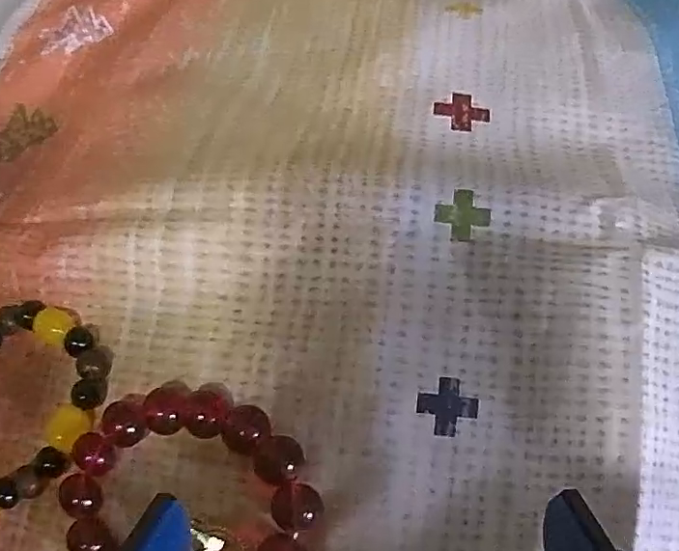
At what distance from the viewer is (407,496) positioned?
143mm

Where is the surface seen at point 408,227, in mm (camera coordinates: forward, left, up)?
(175, -20, 14)

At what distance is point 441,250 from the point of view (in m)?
0.172

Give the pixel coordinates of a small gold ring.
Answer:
(210, 547)

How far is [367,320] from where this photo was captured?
0.552 ft

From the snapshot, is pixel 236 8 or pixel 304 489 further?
pixel 236 8

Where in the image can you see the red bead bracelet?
(205,417)

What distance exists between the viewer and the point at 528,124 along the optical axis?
20.3cm

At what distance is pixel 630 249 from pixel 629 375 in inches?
1.51

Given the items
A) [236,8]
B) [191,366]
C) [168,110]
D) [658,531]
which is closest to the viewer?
[658,531]

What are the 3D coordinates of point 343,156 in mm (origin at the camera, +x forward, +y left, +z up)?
(192, -1, 39)

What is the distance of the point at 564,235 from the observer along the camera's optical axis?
167 millimetres

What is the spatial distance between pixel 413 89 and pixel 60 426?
0.548ft

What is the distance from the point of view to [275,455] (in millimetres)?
148

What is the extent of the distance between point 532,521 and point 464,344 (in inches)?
2.04

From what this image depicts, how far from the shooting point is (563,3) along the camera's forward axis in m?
0.242

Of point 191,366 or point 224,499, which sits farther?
point 191,366

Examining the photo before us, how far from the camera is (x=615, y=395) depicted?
5.72 inches
